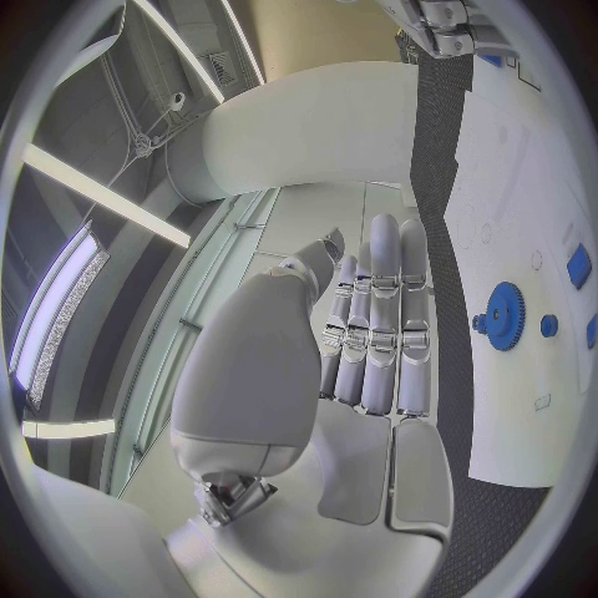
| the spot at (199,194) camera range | 1.5 m |
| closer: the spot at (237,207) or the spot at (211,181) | The spot at (211,181) |
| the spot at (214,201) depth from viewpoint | 1.7 m |
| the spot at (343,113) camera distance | 0.7 m |
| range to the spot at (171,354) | 1.4 m |
